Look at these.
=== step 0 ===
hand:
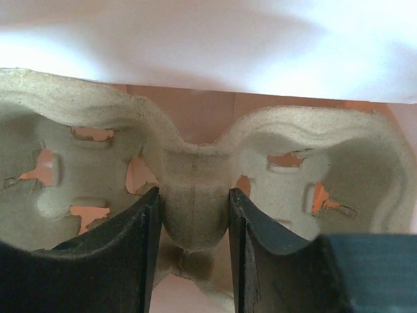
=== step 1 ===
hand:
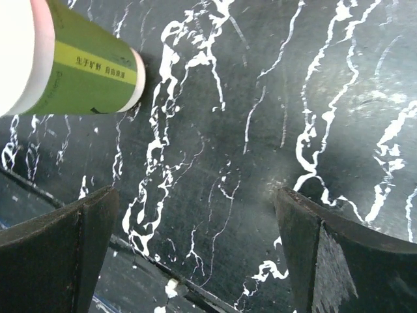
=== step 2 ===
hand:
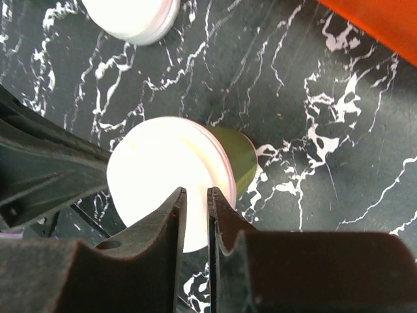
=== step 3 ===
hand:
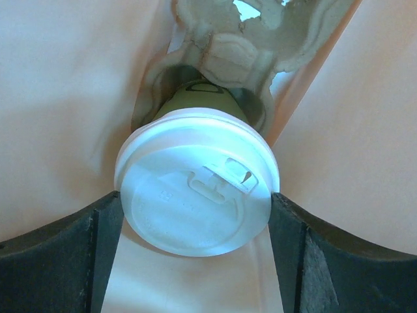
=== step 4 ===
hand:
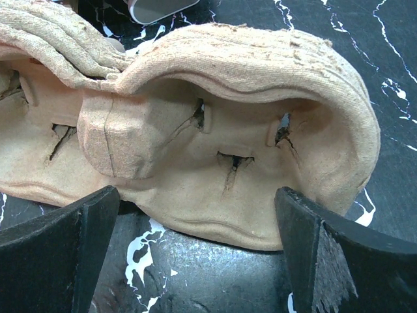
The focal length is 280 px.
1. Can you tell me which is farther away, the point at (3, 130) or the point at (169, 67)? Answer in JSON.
{"value": "point at (3, 130)"}
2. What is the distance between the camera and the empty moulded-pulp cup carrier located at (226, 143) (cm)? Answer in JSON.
{"value_cm": 14.1}
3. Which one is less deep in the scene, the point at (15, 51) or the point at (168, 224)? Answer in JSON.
{"value": "point at (15, 51)"}
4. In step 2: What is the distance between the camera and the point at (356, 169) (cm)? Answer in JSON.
{"value_cm": 23.2}
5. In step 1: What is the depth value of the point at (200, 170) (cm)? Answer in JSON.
{"value_cm": 24.5}
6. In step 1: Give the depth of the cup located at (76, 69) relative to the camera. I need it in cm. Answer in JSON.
{"value_cm": 17.9}
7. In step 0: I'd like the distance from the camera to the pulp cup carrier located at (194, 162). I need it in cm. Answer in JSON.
{"value_cm": 12.9}
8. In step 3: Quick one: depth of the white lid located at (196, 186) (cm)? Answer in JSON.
{"value_cm": 13.7}
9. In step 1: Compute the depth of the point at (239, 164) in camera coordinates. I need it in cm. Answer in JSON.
{"value_cm": 22.9}
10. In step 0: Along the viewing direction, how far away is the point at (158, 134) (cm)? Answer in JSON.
{"value_cm": 12.7}
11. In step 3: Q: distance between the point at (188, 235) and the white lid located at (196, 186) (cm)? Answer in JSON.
{"value_cm": 3.0}
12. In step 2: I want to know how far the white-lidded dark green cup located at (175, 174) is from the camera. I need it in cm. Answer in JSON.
{"value_cm": 16.6}
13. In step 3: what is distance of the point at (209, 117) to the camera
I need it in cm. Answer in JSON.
{"value_cm": 13.2}
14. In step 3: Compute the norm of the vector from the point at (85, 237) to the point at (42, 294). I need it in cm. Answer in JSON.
{"value_cm": 2.6}
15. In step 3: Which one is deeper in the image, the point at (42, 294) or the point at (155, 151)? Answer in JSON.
{"value": "point at (155, 151)"}
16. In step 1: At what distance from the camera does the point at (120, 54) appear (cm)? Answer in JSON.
{"value_cm": 21.6}
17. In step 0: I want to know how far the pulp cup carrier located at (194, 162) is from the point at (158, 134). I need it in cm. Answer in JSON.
{"value_cm": 2.0}
